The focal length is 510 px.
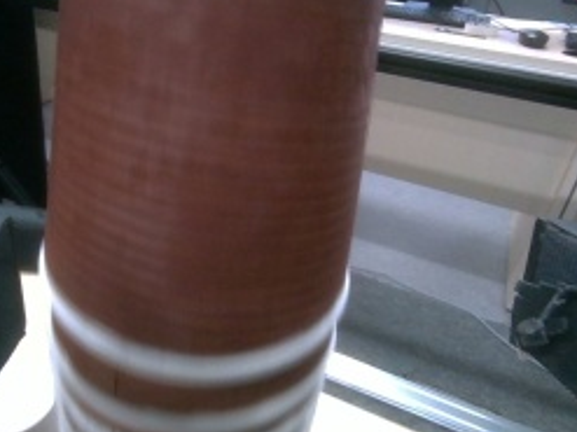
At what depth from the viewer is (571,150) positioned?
1372mm

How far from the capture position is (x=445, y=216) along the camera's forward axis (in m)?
2.046

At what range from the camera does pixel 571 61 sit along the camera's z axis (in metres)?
1.225

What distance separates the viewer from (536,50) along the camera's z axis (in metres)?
1.338

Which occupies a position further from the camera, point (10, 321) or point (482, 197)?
point (482, 197)

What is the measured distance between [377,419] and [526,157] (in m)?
1.150

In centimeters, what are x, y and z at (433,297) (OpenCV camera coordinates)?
(43.1, 24.6, 162.1)

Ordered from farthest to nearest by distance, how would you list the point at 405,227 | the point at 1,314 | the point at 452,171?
the point at 405,227 > the point at 452,171 > the point at 1,314

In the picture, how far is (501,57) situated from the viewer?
4.075ft

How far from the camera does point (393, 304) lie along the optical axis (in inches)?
61.74

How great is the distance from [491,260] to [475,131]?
1.936ft

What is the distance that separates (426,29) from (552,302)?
1.473m

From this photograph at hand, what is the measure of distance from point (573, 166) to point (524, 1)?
28.40 inches

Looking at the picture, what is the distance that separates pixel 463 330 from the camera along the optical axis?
152.3cm

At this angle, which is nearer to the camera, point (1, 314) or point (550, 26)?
point (1, 314)

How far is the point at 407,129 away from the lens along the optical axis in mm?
1482

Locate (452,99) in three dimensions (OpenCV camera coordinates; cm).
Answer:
(42.7, -31.1, 140.2)

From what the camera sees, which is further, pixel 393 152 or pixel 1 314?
pixel 393 152

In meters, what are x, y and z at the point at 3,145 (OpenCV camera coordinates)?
(-0.877, -0.216, 1.457)

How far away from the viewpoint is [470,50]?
4.077 ft

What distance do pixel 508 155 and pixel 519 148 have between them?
33 mm

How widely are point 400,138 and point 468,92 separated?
8.49 inches

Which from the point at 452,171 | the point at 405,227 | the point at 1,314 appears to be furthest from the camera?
the point at 405,227
